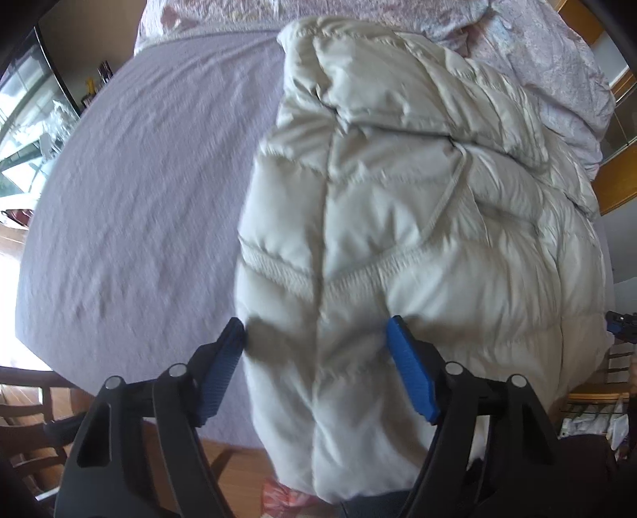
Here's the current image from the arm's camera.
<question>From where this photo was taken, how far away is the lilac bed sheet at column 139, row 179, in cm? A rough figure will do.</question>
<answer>15 centimetres</answer>
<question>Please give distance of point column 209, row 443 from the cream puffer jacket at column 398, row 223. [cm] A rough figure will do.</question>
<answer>18 centimetres</answer>
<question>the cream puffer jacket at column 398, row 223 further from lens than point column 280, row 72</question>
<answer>no</answer>
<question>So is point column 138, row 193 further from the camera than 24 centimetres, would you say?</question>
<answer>no</answer>
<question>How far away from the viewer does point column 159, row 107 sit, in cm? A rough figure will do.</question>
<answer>17 centimetres</answer>
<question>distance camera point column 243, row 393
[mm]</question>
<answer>131 millimetres</answer>
